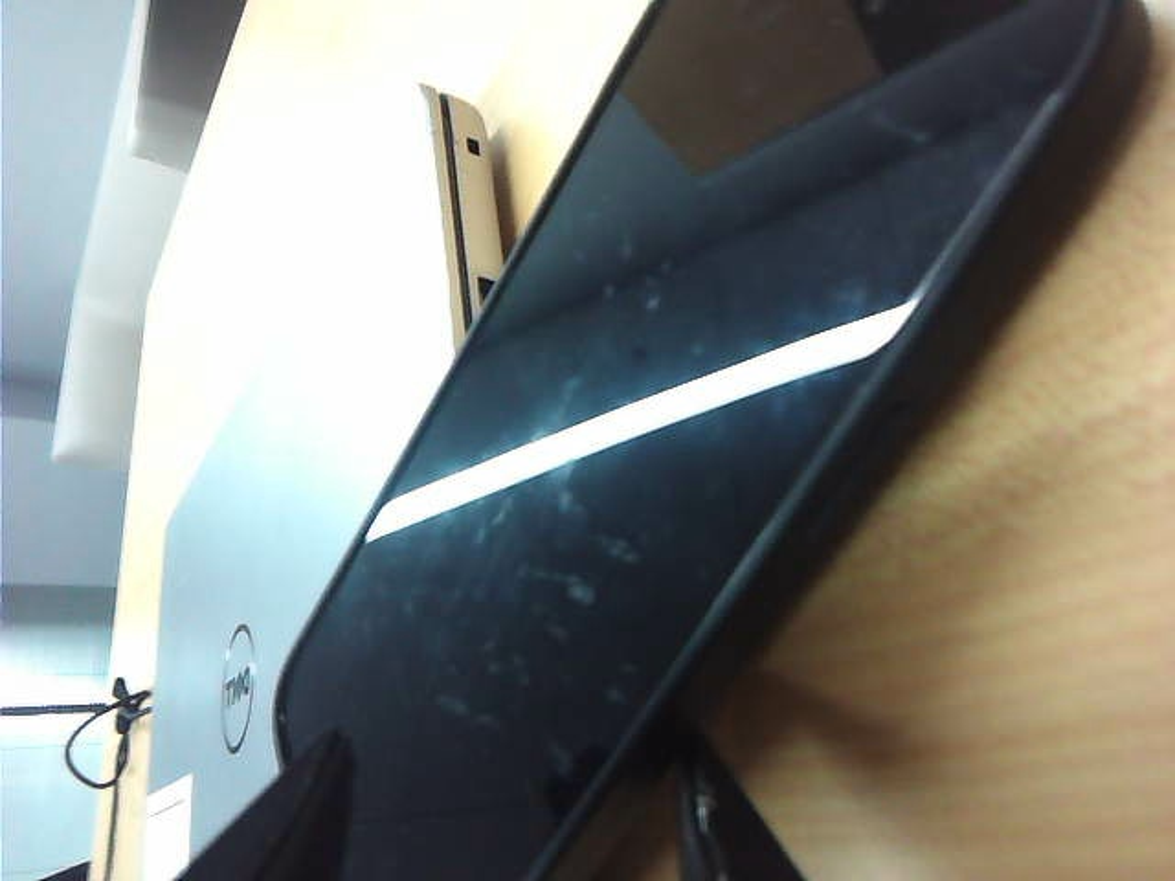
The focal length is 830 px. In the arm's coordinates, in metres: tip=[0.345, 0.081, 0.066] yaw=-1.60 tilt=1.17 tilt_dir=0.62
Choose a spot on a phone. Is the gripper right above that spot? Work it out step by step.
Phone: pixel (805, 193)
Where the gripper would land: (603, 759)
Gap right in the image ~ 0.030 m
Gap up in the image ~ 0.065 m
Image right, in the arm's axes = (cos(yaw), sin(yaw)) = (cos(-1.60), sin(-1.60)) = (-0.029, -1.000)
Image up, in the arm's axes = (-sin(yaw), cos(yaw)) = (1.000, -0.029)
Move = gap right * image right + gap up * image up = 0.030 * (-0.029, -1.000) + 0.065 * (1.000, -0.029) = (0.064, -0.032) m
Target = tip + move = (0.345, 0.081) + (0.064, -0.032) = (0.409, 0.049) m
Length of the move = sqrt(0.064**2 + (-0.032)**2) = 0.072 m
Lined up (within 0.02 m)? 0.072 >= 0.02, so no
